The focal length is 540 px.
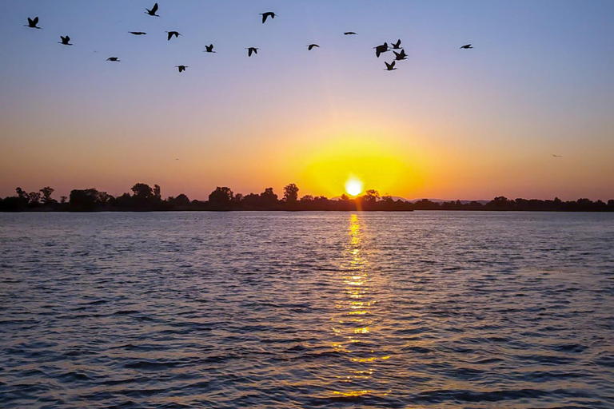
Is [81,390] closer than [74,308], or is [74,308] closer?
[81,390]

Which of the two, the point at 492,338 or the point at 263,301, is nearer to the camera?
the point at 492,338

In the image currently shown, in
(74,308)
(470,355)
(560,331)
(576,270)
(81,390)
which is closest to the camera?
(81,390)

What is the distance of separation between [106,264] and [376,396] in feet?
108

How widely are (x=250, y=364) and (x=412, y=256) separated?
117 ft

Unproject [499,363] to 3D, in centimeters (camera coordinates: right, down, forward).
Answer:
(511, 422, 1448)

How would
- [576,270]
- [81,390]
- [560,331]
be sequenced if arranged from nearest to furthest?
[81,390] → [560,331] → [576,270]

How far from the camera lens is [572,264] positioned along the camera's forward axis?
40.8m

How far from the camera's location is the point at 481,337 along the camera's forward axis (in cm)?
1716

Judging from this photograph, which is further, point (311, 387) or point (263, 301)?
point (263, 301)

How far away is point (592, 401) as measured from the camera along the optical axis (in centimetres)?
1178

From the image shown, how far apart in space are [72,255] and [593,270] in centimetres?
4220

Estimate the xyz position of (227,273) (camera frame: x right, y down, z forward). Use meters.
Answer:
(-5.07, 4.41, 34.72)

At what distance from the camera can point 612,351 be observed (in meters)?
15.7

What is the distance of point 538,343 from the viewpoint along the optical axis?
16.6 meters

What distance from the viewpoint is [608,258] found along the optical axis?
46.1 m

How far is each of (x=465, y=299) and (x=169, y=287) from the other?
14.8 metres

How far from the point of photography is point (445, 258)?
4619cm

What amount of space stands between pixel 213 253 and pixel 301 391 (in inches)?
1583

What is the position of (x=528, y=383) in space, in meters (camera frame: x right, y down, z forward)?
(5.25, 4.24, 12.93)

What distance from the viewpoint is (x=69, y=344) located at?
16422mm

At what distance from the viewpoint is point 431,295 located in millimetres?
25500

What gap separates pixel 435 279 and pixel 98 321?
18.8 metres
